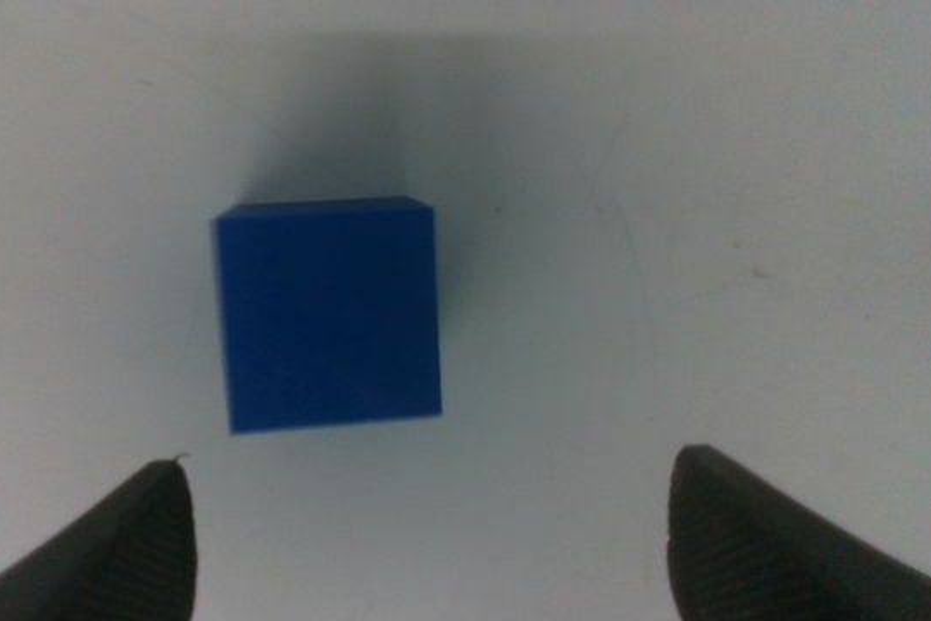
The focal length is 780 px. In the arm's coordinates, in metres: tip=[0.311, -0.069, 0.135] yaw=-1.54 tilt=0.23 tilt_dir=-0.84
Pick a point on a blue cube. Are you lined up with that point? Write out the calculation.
Blue cube: at (328, 314)
Spot straight below the gripper: (375, 389)
Error right in the image ≈ -0.009 m
Error up in the image ≈ 0.018 m
Image right, in the arm's axes = (cos(yaw), sin(yaw)) = (cos(-1.54), sin(-1.54)) = (0.031, -1.000)
Image up, in the arm's axes = (-sin(yaw), cos(yaw)) = (1.000, 0.031)
Move = error right · image right + error up · image up = -0.009 · (0.031, -1.000) + 0.018 · (1.000, 0.031) = (0.018, 0.010) m
Goal = tip + move = (0.311, -0.069) + (0.018, 0.010) = (0.329, -0.059) m
Distance to move = √(0.018² + 0.010²) = 0.021 m
Lined up (within 0.02 m)? 0.021 ≥ 0.02, so no
